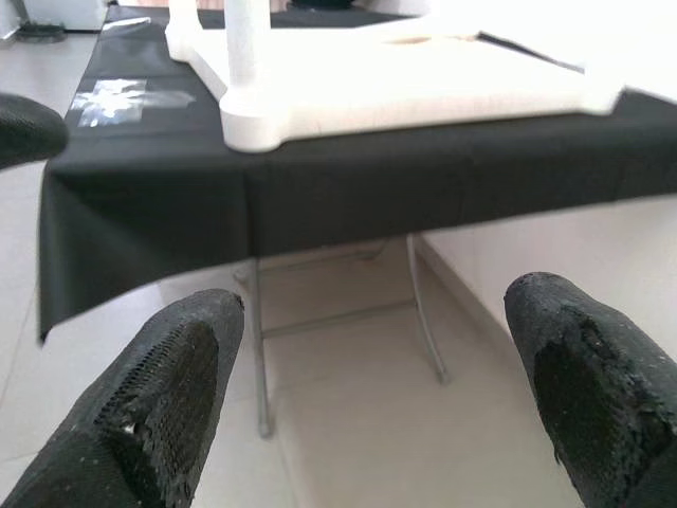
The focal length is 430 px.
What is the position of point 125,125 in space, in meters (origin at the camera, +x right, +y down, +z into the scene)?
(-0.218, -0.126, 0.436)

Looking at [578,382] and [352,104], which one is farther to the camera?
[352,104]

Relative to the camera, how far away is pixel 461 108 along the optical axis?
1.671ft

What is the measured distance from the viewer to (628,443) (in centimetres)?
6.0

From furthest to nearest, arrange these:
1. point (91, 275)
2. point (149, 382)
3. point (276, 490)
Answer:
point (276, 490) → point (91, 275) → point (149, 382)

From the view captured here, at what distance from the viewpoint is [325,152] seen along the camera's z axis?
1.393ft

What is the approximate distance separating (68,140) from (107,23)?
36.74 inches

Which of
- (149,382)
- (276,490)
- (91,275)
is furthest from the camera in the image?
(276,490)

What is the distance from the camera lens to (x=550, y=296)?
8.5cm

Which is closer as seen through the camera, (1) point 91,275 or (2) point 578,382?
(2) point 578,382

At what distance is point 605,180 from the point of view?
0.578m

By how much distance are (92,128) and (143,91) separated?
0.450 feet

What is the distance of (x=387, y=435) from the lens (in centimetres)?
88.4

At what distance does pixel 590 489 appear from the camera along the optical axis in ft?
0.226

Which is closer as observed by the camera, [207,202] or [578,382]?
[578,382]

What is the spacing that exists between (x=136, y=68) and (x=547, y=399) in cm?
69.9

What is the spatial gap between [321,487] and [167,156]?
2.281 ft

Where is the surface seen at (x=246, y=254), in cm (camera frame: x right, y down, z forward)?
(-9.7, 0.6, 45.2)

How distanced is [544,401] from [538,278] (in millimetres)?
26

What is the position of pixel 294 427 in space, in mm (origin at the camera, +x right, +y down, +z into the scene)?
(-93, 374, 899)

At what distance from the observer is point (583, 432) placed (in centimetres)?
7.0

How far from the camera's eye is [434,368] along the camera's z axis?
1025 mm
